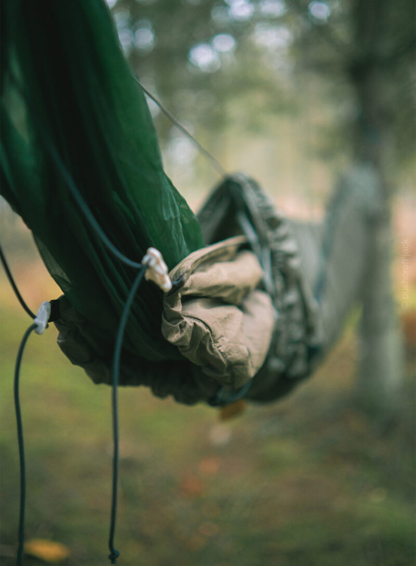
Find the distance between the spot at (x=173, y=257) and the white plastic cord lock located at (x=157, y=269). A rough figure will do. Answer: About 5 cm.
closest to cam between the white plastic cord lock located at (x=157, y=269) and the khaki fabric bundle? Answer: The closer one is the white plastic cord lock.
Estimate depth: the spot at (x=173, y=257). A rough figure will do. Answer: Depth: 36 cm.
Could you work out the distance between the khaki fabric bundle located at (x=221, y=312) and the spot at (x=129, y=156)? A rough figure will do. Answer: Around 13 cm.
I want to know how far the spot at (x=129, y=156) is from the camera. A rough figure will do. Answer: 33 cm, roughly.
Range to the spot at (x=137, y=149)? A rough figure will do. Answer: Roughly 33 cm from the viewpoint.
